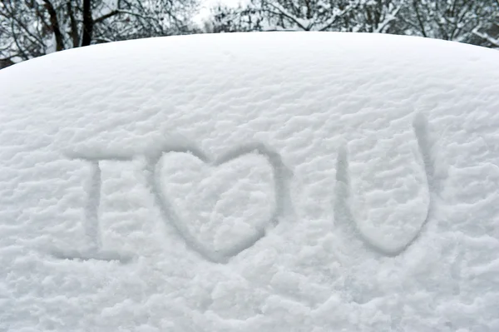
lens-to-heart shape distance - 1.55 m
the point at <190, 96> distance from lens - 1.67 m
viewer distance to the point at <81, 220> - 1.54 m
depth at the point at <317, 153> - 1.58 m
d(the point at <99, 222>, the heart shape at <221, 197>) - 0.28 m
